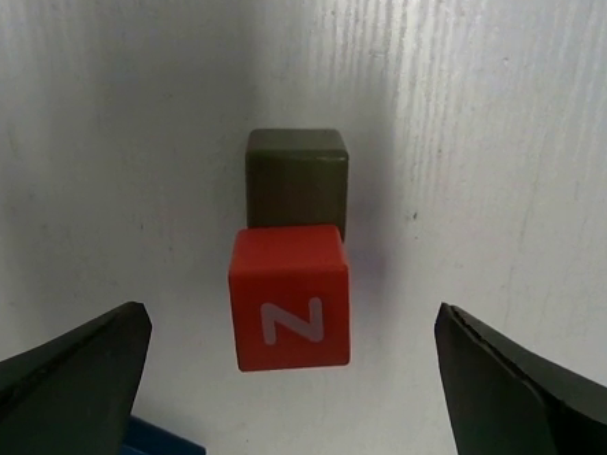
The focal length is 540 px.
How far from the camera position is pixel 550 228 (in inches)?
7.51

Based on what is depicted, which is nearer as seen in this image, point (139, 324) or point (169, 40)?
point (139, 324)

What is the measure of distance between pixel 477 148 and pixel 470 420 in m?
0.096

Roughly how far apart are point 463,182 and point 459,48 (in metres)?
0.044

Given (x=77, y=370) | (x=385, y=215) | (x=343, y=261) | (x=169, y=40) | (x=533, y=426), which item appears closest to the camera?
(x=533, y=426)

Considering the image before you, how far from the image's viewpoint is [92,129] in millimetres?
174

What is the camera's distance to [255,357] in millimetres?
138

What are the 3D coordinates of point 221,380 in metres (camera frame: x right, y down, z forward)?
(-0.033, 0.061, 0.212)

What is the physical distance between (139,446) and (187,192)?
105 millimetres

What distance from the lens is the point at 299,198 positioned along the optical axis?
0.502 ft

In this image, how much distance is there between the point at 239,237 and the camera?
0.150 m

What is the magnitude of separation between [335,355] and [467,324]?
1.38 inches

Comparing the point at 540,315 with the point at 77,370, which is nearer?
the point at 77,370

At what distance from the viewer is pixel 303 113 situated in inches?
6.83

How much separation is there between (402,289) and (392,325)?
1.6cm

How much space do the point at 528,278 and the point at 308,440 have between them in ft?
0.369

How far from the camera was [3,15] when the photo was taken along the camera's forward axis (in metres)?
0.161

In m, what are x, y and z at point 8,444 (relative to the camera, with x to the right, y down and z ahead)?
(-0.046, 0.034, 0.082)

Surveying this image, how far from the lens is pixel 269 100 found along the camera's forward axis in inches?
6.76

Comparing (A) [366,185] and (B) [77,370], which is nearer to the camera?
(B) [77,370]

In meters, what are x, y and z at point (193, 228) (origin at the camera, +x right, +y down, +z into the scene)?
(-0.038, 0.000, 0.187)

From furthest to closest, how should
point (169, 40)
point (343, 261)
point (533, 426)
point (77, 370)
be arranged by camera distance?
point (169, 40) → point (343, 261) → point (77, 370) → point (533, 426)

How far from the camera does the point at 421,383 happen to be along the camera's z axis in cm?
21.5
